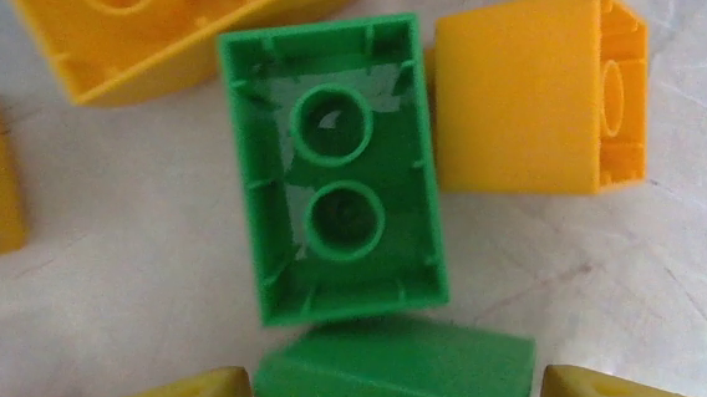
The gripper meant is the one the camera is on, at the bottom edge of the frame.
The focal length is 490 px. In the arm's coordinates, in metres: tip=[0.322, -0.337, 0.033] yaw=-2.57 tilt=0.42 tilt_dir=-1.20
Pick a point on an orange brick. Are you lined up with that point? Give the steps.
Orange brick: pixel (535, 88)
Where the gripper would land: (395, 393)
Gap right in the image ≈ 0.022 m
Gap up in the image ≈ 0.055 m
Image right, in the arm's axes = (cos(yaw), sin(yaw)) = (cos(-2.57), sin(-2.57)) = (-0.841, -0.541)
Image up, in the arm's axes = (-sin(yaw), cos(yaw)) = (0.541, -0.841)
Move = gap right * image right + gap up * image up = 0.022 * (-0.841, -0.541) + 0.055 * (0.541, -0.841) = (0.011, -0.058) m
New position = tip + move = (0.322, -0.337) + (0.011, -0.058) = (0.333, -0.395) m
Length of the move = sqrt(0.011^2 + (-0.058)^2) = 0.059 m
Lined up (within 0.02 m)? 0.059 >= 0.02, so no
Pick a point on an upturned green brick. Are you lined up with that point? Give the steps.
Upturned green brick: pixel (337, 202)
Where the gripper would land: (395, 393)
Gap right in the image ≈ -0.010 m
Gap up in the image ≈ 0.036 m
Image right, in the arm's axes = (cos(yaw), sin(yaw)) = (cos(-2.57), sin(-2.57)) = (-0.841, -0.541)
Image up, in the arm's axes = (-sin(yaw), cos(yaw)) = (0.541, -0.841)
Move = gap right * image right + gap up * image up = -0.010 * (-0.841, -0.541) + 0.036 * (0.541, -0.841) = (0.028, -0.025) m
New position = tip + move = (0.322, -0.337) + (0.028, -0.025) = (0.350, -0.362) m
Length of the move = sqrt(0.028^2 + (-0.025)^2) = 0.038 m
Lined up (within 0.02 m)? 0.038 >= 0.02, so no
